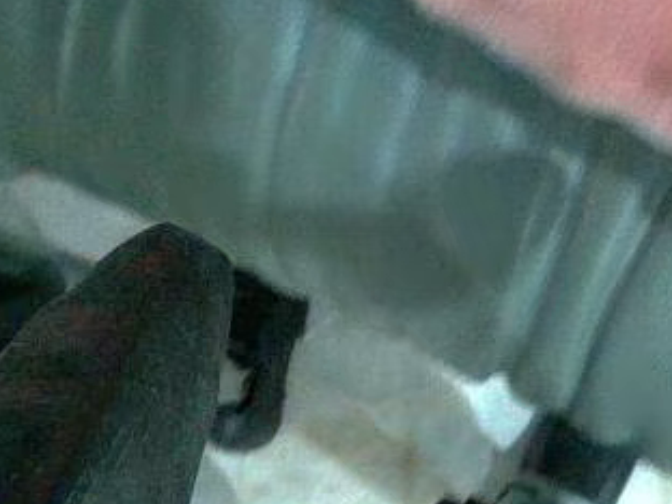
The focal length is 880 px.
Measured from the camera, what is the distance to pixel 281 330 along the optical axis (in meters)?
0.68

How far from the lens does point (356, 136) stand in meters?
0.18

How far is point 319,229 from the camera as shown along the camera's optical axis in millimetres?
194

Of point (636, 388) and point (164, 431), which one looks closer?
point (164, 431)

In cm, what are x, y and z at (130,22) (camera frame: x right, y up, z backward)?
(-4.5, 5.0, -19.6)

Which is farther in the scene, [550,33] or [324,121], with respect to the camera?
[324,121]

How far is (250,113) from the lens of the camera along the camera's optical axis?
18.9cm

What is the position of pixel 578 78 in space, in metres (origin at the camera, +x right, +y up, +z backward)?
(0.038, 0.027, -0.134)

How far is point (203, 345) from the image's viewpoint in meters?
0.09

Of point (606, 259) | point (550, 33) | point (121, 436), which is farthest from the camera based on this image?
point (606, 259)

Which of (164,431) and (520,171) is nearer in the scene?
(164,431)

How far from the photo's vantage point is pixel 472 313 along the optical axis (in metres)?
0.19

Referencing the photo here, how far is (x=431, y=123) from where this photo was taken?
0.17 metres

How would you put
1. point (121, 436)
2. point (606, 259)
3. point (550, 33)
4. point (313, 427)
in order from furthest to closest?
point (313, 427), point (606, 259), point (550, 33), point (121, 436)

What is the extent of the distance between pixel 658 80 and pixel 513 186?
2.14 inches

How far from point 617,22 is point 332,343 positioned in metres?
0.58

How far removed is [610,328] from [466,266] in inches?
1.28

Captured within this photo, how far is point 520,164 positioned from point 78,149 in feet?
0.38

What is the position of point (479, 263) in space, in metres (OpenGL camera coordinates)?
(0.030, -0.003, -0.180)

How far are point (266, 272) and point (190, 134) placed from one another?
0.04 metres

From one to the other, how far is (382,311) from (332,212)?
0.03m

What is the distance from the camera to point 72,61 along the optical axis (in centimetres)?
20.9

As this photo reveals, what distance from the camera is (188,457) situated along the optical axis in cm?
8.9
